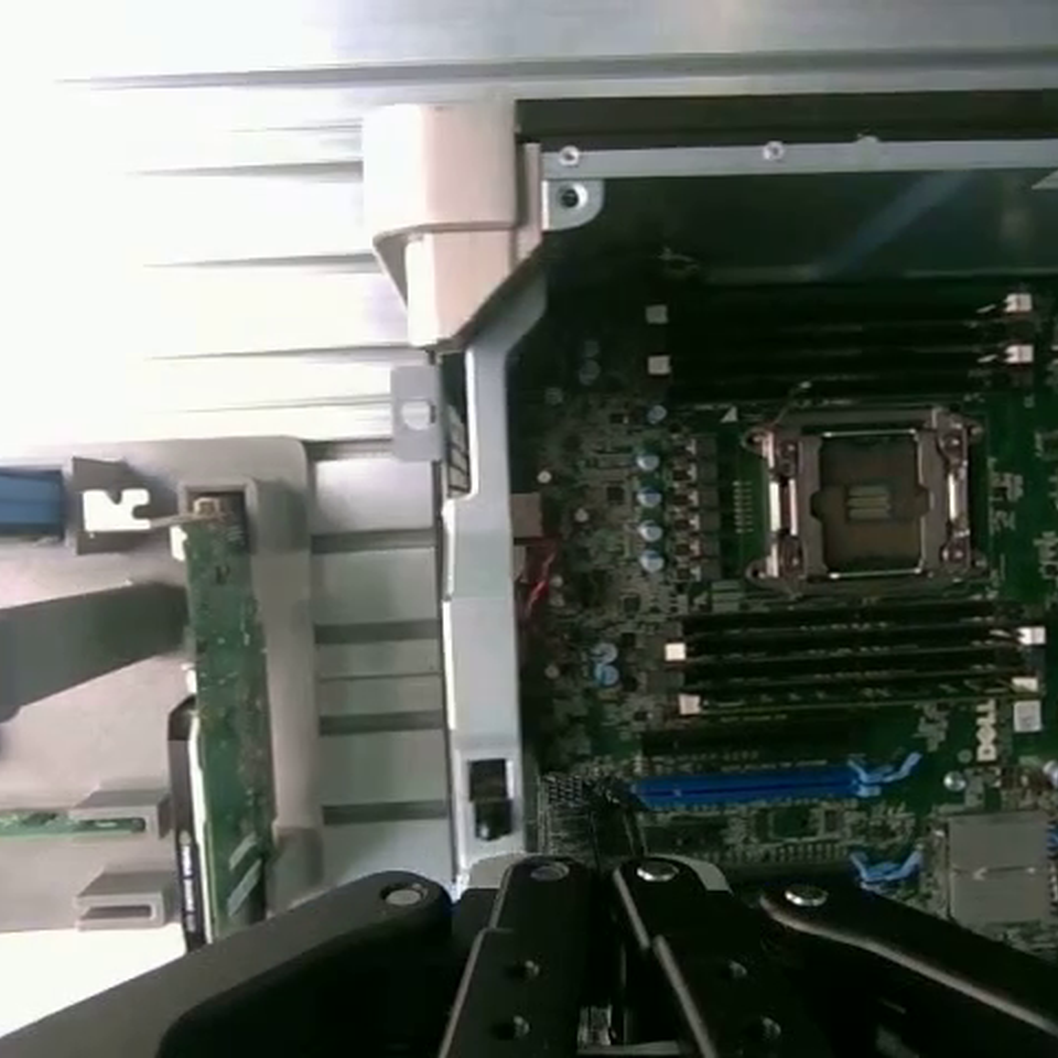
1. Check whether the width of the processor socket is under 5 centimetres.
no
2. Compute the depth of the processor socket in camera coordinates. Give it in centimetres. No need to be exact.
~36 centimetres
